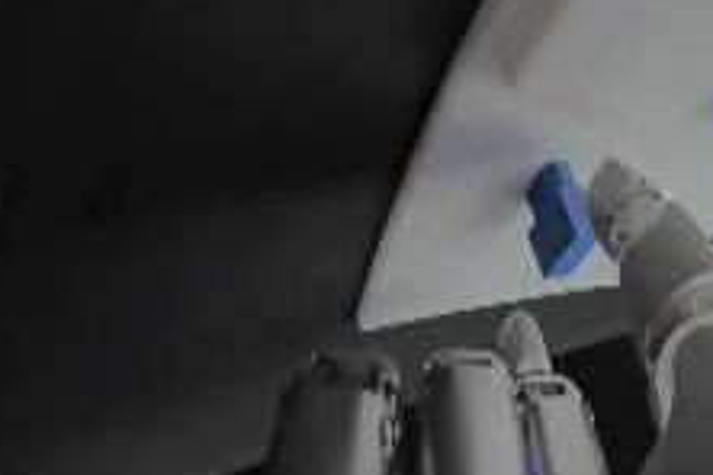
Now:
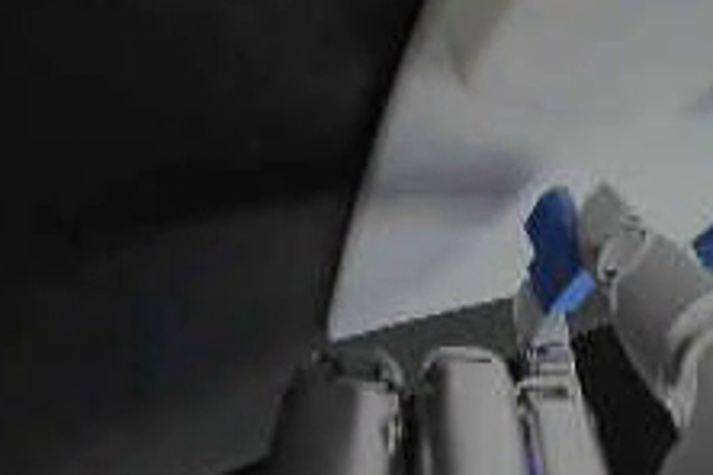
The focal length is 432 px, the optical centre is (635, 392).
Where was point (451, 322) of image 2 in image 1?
[478, 319]
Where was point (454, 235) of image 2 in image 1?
[482, 232]
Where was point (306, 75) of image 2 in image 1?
[366, 71]
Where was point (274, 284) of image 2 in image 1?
[312, 270]
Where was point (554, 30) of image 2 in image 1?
[589, 42]
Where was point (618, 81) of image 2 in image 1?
[638, 90]
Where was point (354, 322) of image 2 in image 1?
[385, 314]
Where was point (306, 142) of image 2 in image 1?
[359, 134]
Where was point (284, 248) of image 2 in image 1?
[326, 235]
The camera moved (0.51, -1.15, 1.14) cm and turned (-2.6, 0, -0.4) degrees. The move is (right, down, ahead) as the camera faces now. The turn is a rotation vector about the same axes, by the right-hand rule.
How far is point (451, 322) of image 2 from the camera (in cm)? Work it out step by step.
In image 1: (478, 319)
Lens distortion: too large to triangulate
Estimated depth ≈ 20.2 cm
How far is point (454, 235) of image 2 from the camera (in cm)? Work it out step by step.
In image 1: (482, 232)
Lens distortion: too large to triangulate
Estimated depth ≈ 12.9 cm
